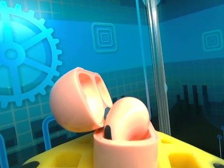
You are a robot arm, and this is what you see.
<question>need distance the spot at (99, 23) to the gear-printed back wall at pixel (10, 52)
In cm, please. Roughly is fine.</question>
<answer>33</answer>
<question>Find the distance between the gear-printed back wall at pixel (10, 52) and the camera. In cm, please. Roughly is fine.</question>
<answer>51</answer>
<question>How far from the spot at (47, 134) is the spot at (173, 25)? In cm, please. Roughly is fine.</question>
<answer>66</answer>
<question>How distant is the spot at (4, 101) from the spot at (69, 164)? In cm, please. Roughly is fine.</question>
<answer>52</answer>
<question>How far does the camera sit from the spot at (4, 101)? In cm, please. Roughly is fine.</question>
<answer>51</answer>
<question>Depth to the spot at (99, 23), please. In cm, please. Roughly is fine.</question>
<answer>69</answer>
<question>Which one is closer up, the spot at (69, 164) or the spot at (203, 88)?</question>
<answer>spot at (69, 164)</answer>
